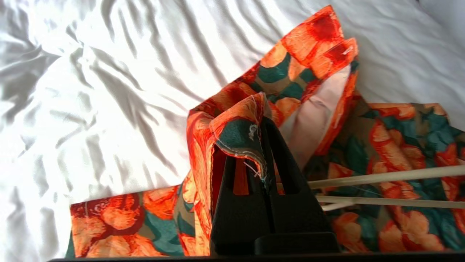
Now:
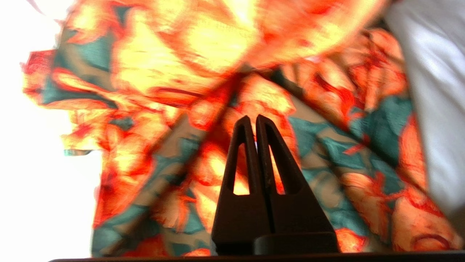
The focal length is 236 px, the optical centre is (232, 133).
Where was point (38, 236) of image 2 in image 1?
out of view
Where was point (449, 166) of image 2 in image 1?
out of view
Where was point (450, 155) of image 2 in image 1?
out of view
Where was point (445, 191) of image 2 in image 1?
out of view
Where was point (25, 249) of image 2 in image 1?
out of view
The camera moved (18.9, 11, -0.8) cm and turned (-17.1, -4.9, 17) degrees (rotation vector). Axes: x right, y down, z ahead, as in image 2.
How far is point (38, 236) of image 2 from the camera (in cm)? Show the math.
Match in image 1: out of view, so can't triangulate
Estimated depth ≈ 27.5 cm
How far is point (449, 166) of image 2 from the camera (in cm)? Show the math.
Match in image 1: out of view, so can't triangulate
Estimated depth ≈ 23.8 cm
